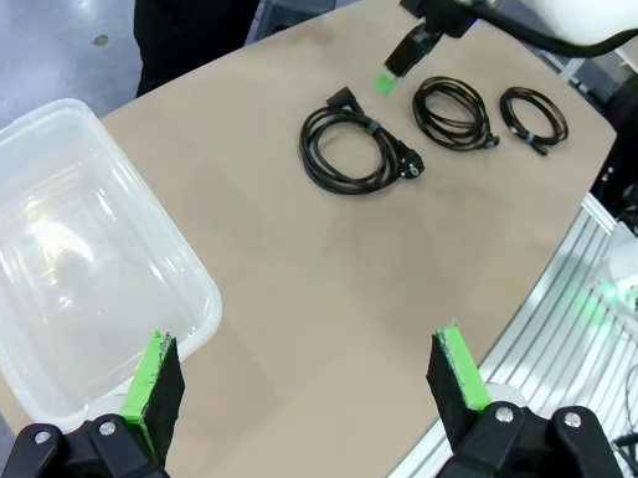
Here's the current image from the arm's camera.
I want to know how far the spot at pixel (394, 130) is from the camera. Use a full sentence.
In camera coordinates, the spot at pixel (394, 130) has a depth of 69.2 cm.
Who is nearer to the camera, the spot at pixel (145, 138) or the spot at pixel (565, 86)? Use a full sentence.
Between the spot at pixel (145, 138) and the spot at pixel (565, 86), the one more in the foreground is the spot at pixel (145, 138).
Depth reading at the spot at pixel (191, 173)? Use a full sentence.
Judging by eye, the spot at pixel (191, 173) is 57.7 cm from the camera.
From the camera's point of view, is the spot at pixel (173, 468) more than 70 cm away?
No.
Distance between the spot at pixel (350, 18) and the spot at pixel (173, 468) please
Use a full sentence.
The distance from the spot at pixel (350, 18) to the spot at pixel (173, 468) is 81.7 cm.
Please report the distance between the lens and the spot at pixel (251, 261). Use a full sentence.
Measured from the camera, the spot at pixel (251, 261) is 53.9 cm away.
